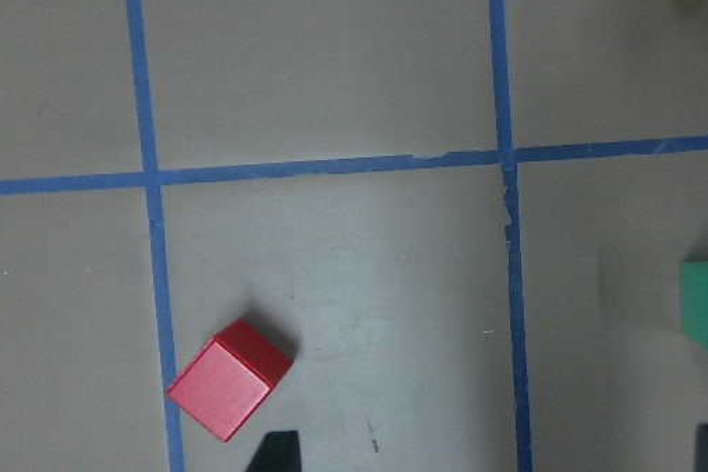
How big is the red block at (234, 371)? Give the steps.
True size: about 6.5 cm
Edge pixels: (195, 419), (263, 338)
Size in the image = sqrt((263 - 195)^2 + (419 - 338)^2) = 106 px
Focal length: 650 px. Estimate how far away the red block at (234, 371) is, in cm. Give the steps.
Depth = focal length * true size / size in the image = 650 * 6.5 / 106 = 39.9 cm
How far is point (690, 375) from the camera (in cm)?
44.6
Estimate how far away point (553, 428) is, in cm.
44.9
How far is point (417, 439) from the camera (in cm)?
45.0
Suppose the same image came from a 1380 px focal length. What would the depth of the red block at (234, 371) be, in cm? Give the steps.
Depth = focal length * true size / size in the image = 1380 * 6.5 / 106 = 84.6 cm
